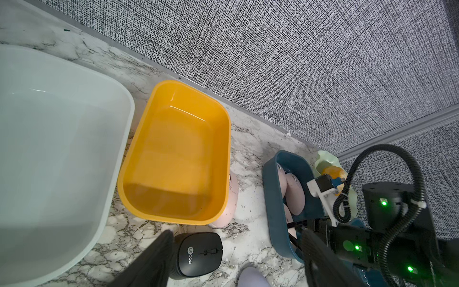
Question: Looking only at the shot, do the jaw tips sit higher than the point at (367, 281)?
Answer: yes

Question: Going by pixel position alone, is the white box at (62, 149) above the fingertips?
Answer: yes

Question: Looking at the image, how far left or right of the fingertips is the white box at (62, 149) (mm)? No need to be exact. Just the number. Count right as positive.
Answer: -245

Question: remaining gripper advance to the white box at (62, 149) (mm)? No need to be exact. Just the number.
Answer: 140

